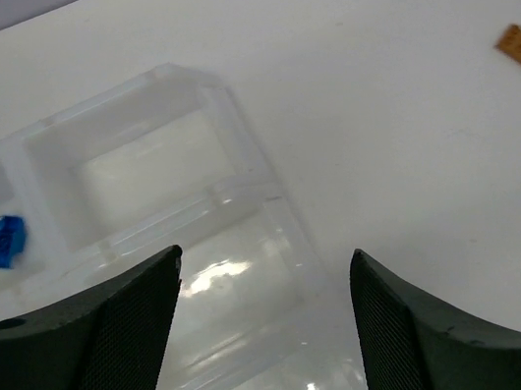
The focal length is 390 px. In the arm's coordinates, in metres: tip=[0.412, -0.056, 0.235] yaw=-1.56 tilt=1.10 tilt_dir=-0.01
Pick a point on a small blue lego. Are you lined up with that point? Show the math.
Small blue lego: pixel (1, 241)
Spot straight below the gripper: (266, 280)
Offset right in the picture ≈ -0.238 m
Offset up in the picture ≈ 0.031 m
Picture right, in the arm's axes = (cos(yaw), sin(yaw)) = (cos(-1.56), sin(-1.56)) = (0.011, -1.000)
Picture up, in the arm's axes = (-sin(yaw), cos(yaw)) = (1.000, 0.011)
Move = offset right × picture right + offset up × picture up = -0.238 × (0.011, -1.000) + 0.031 × (1.000, 0.011) = (0.028, 0.238) m
Goal = tip + move = (0.412, -0.056) + (0.028, 0.238) = (0.440, 0.182) m
Length of the move = √(0.028² + 0.238²) = 0.240 m
Lined up (within 0.02 m)? 0.240 ≥ 0.02, so no
